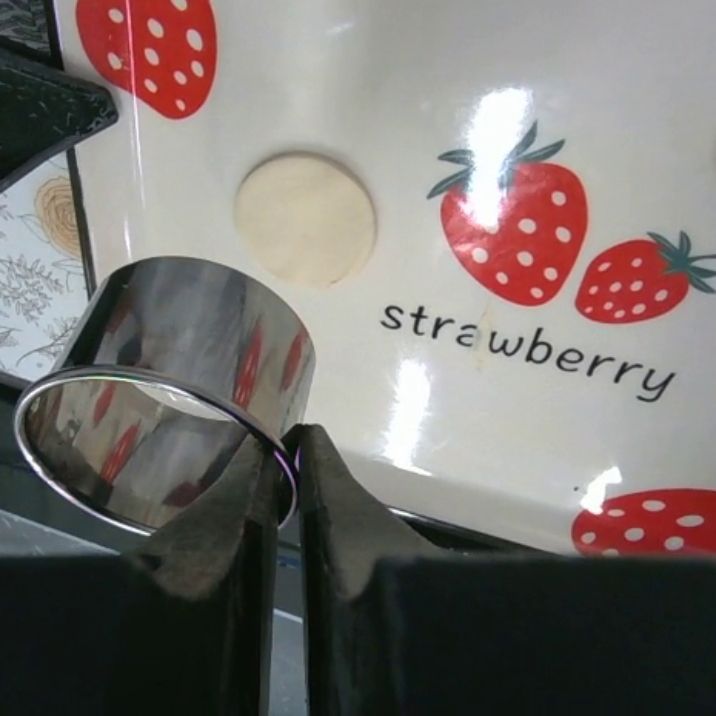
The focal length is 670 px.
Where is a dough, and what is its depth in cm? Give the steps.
Pixel: (307, 219)
Endpoints: (255, 169), (356, 270)
Size in the image = √((356 - 255)² + (270 - 169)²) = 143 px
Actual size ≈ 5.2 cm
Distance from the camera = focal length × actual size / size in the image = 670 × 5.2 / 143 = 24.4 cm
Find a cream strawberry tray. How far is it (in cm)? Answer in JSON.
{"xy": [601, 388], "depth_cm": 25.2}
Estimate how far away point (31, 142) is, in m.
0.218
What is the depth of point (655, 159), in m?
0.195
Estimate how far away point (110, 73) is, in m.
0.228
